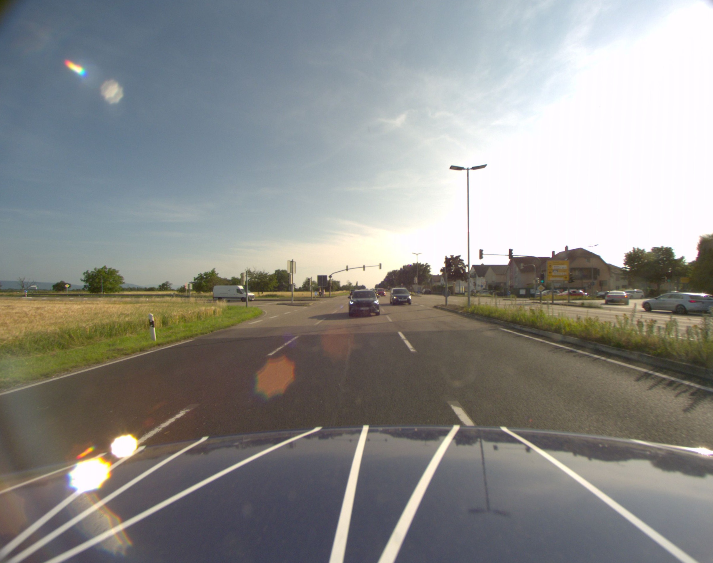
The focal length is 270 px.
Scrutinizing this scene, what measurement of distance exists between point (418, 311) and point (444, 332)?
336 inches

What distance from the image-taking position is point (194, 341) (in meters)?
9.91

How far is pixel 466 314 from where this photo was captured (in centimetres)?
1426

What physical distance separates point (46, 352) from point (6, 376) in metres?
2.66

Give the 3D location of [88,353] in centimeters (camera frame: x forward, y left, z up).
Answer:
(851, 825, -224)

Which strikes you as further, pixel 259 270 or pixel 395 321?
pixel 259 270

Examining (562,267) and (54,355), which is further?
(562,267)

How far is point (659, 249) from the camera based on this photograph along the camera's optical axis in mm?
58088

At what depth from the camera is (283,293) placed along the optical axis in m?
65.5

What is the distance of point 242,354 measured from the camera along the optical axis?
7.48 m

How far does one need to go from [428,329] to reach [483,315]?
3.61m

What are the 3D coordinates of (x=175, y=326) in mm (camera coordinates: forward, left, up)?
(13981, 9230, -2337)

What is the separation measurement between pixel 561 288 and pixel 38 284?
132109mm

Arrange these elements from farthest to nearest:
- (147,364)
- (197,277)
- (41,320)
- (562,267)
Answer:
1. (197,277)
2. (562,267)
3. (41,320)
4. (147,364)

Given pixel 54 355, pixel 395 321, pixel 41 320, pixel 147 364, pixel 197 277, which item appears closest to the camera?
pixel 147 364

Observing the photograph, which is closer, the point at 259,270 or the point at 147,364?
the point at 147,364

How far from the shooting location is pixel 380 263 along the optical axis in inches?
2119

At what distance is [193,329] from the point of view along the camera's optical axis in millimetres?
13166

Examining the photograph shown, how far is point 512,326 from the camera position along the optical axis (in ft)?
31.7

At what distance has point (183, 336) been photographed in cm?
1044

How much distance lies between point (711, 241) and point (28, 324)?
5002 cm

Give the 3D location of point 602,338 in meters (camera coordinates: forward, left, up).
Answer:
(6.11, -5.86, -1.35)

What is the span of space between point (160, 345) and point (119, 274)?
96.5m
